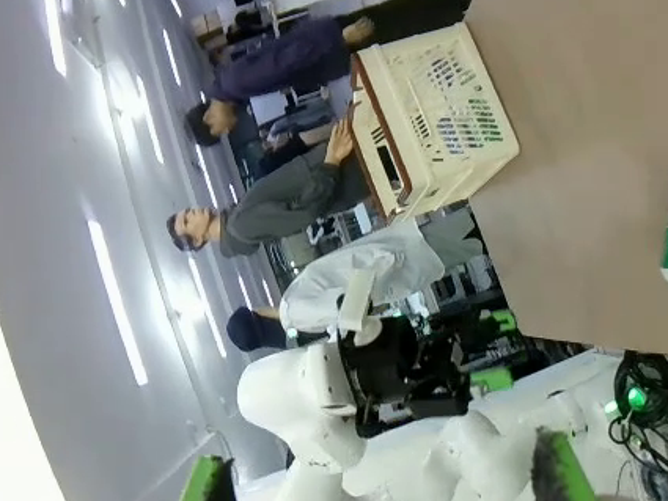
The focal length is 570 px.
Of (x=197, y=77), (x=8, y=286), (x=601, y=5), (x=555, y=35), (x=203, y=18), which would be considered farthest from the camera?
(x=197, y=77)

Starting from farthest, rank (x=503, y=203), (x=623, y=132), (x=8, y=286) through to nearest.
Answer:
(x=8, y=286), (x=503, y=203), (x=623, y=132)

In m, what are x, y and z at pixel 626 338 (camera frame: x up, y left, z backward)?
(-0.122, -0.421, -0.732)

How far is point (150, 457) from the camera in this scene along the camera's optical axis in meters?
2.925

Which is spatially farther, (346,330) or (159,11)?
(159,11)

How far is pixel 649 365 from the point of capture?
34.70 inches

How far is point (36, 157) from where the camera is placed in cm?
282.3

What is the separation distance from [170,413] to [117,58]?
3254 mm

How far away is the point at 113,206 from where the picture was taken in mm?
3773

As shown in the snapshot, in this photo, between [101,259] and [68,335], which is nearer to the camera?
[68,335]

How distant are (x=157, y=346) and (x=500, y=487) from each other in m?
3.134

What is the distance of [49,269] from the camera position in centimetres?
262.1

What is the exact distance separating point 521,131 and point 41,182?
270.7 cm

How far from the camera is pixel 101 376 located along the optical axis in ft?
9.093

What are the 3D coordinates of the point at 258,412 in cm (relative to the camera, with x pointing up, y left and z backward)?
(-19.6, 9.5, -66.9)

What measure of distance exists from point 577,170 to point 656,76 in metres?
0.253

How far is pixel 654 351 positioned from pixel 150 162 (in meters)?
4.801

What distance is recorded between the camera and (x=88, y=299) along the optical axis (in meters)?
2.958

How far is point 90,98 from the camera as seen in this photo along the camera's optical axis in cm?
388.1

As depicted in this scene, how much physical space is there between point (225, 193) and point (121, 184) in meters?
2.401

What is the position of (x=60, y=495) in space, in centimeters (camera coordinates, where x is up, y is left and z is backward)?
(-96.9, 115.4, -198.7)

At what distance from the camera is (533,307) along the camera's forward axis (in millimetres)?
1102

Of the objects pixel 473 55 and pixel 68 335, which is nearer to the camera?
pixel 473 55
